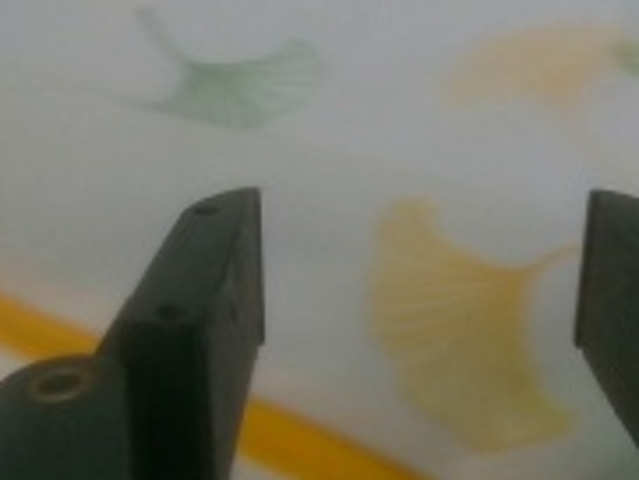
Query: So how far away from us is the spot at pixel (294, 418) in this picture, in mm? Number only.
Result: 149
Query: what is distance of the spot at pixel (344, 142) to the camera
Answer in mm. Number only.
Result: 186
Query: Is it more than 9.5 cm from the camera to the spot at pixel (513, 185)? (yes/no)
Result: yes
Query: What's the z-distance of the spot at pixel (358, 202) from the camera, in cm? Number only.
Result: 17.6
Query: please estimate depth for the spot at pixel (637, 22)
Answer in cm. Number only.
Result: 20.1
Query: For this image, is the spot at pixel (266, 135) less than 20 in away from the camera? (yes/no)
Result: yes
